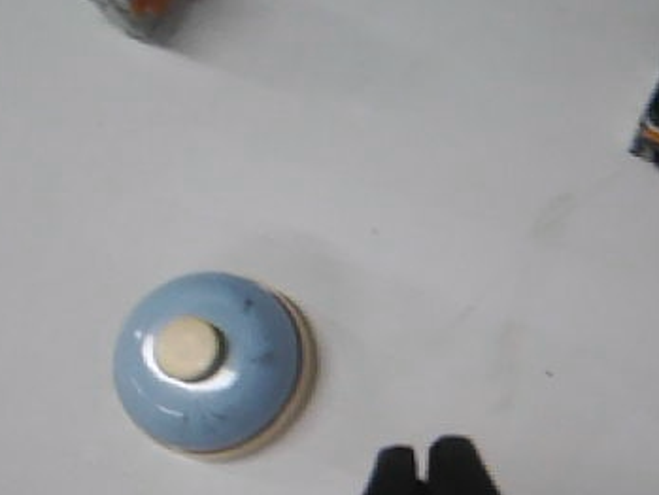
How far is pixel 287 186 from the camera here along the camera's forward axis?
340 mm

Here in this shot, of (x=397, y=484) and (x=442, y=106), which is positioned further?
(x=442, y=106)

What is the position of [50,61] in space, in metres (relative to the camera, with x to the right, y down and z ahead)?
(-0.105, -0.070, 0.367)

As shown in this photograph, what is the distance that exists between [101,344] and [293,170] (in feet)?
0.298

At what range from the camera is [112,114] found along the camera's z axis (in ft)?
1.173

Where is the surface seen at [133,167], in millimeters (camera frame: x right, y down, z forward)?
(-71, -29, 350)

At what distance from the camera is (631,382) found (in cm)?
30.4

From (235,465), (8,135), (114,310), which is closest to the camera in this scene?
(235,465)

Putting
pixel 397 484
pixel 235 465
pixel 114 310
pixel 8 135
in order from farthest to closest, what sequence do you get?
pixel 8 135, pixel 114 310, pixel 235 465, pixel 397 484

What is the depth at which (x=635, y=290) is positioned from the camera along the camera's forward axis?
1.024ft

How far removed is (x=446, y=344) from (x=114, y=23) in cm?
17.4

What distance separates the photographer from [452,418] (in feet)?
1.014

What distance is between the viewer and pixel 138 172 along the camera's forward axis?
13.76 inches

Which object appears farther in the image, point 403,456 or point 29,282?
point 29,282

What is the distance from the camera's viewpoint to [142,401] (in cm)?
29.3

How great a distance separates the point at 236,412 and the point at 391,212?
92 millimetres

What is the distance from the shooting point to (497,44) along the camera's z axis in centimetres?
34.5

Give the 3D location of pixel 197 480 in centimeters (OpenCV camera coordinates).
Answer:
(-4.4, 7.8, 31.5)

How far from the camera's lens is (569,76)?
1.107 ft

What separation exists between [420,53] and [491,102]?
0.110ft

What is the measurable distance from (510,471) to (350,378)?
0.062 metres

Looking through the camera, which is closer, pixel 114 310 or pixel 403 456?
pixel 403 456
